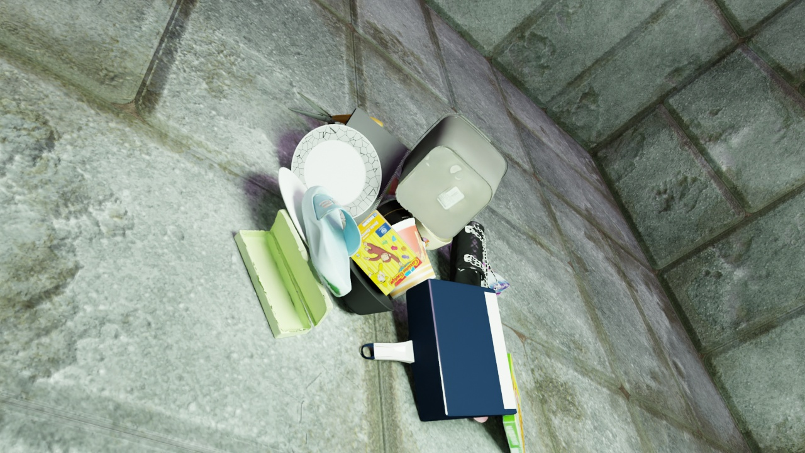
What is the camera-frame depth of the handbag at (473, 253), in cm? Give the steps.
Edges: (473, 220), (471, 285)
Actual size across the view ≈ 14.4 cm
Apparent size = √((473 − 471)² + (285 − 220)²) = 65 px
Focal length ≈ 580 px
Depth = focal length × actual size / apparent size = 580 × 14.4 / 65 = 128.5 cm
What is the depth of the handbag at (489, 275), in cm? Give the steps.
Edges: (466, 253), (500, 294)
Actual size across the view ≈ 13.0 cm
Apparent size = √((500 − 466)² + (294 − 253)²) = 53 px
Depth = focal length × actual size / apparent size = 580 × 13.0 / 53 = 142.3 cm
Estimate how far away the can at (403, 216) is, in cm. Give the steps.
Edges: (380, 203), (424, 250)
Actual size across the view ≈ 13.8 cm
Apparent size = √((424 − 380)² + (250 − 203)²) = 64 px
Depth = focal length × actual size / apparent size = 580 × 13.8 / 64 = 125.1 cm
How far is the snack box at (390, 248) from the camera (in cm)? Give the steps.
Edges: (359, 223), (407, 276)
Actual size across the view ≈ 12.9 cm
Apparent size = √((407 − 359)² + (276 − 223)²) = 72 px
Depth = focal length × actual size / apparent size = 580 × 12.9 / 72 = 103.9 cm
